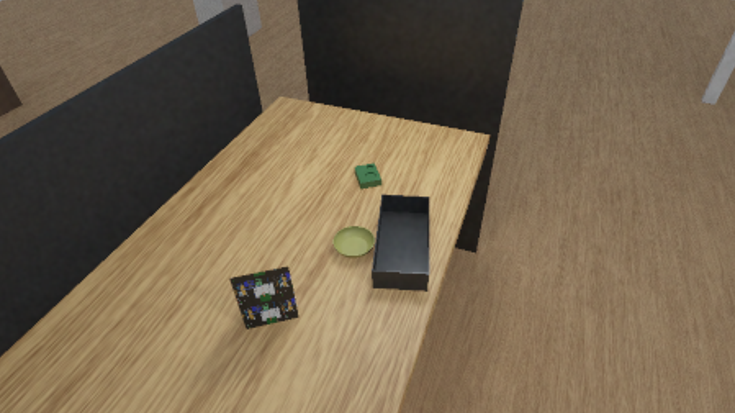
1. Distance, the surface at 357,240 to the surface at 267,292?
26.4 centimeters
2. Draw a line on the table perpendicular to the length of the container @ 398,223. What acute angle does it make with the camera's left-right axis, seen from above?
7°
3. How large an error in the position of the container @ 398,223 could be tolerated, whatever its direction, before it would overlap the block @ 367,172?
9.1 centimeters
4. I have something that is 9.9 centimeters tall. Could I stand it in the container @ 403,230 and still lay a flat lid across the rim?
nope
